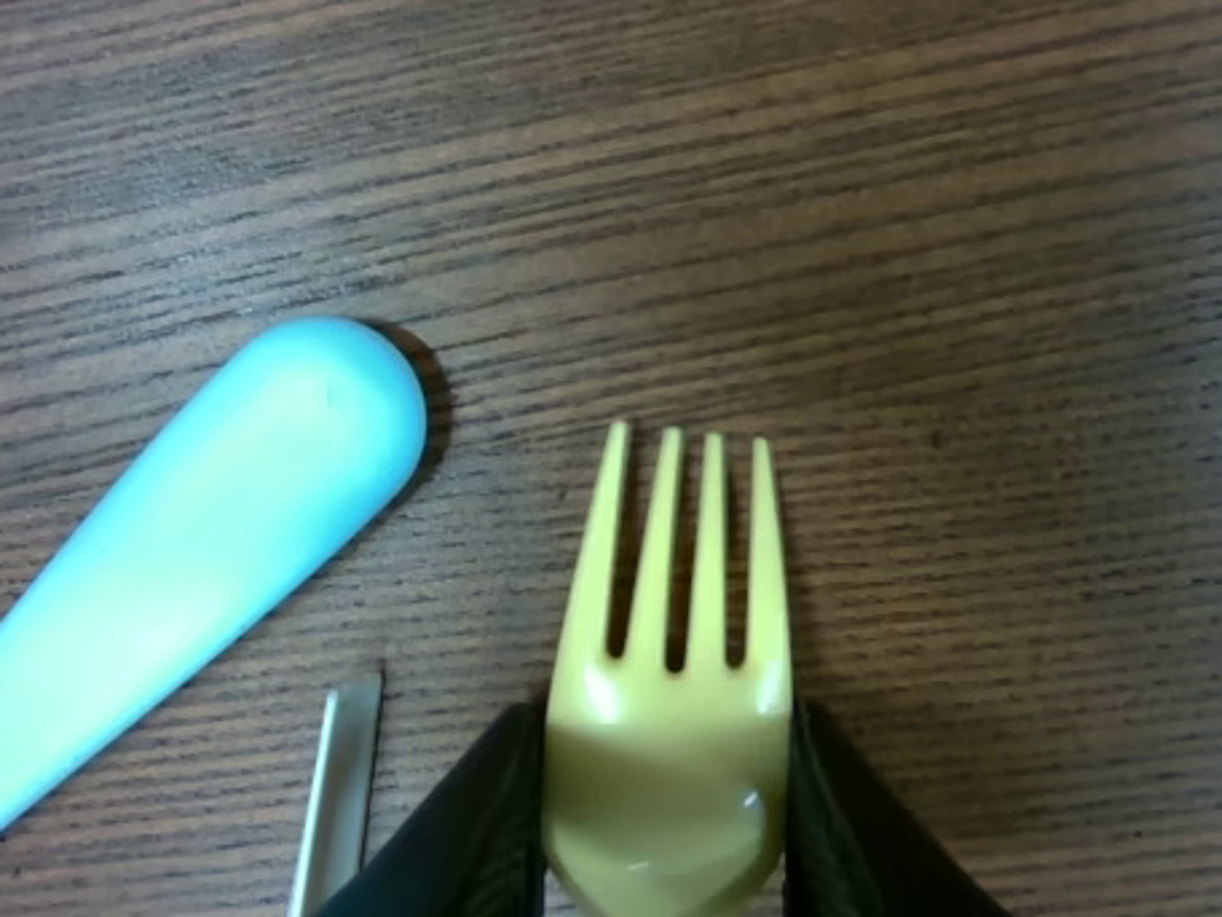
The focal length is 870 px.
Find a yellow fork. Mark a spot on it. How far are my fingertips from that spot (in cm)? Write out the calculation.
Where the fingertips would meet: at (664, 745), depth ≈ 9.5 cm
Yellow fork: at (665, 741), depth ≈ 9.0 cm
Ahead = object depth − fingertip depth = 9.0 − 9.5 = -0.5 cm
Right of the fingertips ≈ 0.0 cm
Down from the fingertips ≈ -0.2 cm
Straight-line distance = √(ahead² + right² + down²) = √((-0.5)² + 0.0² + (-0.2)²) = 0.5 cm
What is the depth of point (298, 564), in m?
0.093
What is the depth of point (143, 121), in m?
0.094
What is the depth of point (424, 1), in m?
0.092
